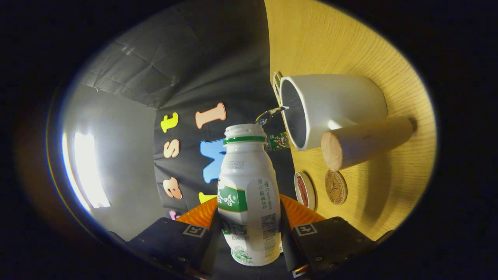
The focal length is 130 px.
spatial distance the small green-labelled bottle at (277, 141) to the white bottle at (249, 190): 13.2 inches
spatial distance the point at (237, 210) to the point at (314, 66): 11.3 inches
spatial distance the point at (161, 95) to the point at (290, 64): 51.5 inches
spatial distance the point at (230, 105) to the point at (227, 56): 17.9 inches
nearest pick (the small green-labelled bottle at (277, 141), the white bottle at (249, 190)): the white bottle
